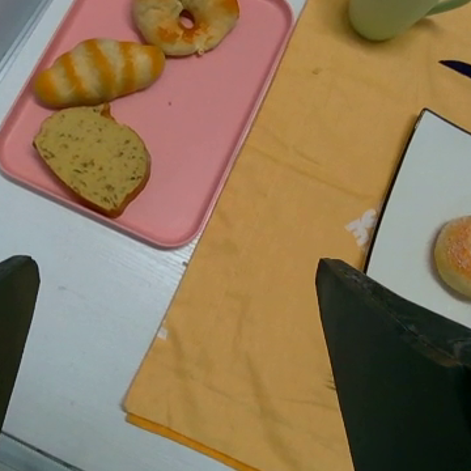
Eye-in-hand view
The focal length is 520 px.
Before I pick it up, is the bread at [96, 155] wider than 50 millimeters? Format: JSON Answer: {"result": true}
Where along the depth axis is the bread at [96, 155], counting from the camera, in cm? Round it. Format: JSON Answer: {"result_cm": 49}
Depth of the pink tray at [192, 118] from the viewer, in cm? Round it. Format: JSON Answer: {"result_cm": 53}
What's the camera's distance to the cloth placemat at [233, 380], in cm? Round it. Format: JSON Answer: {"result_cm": 48}
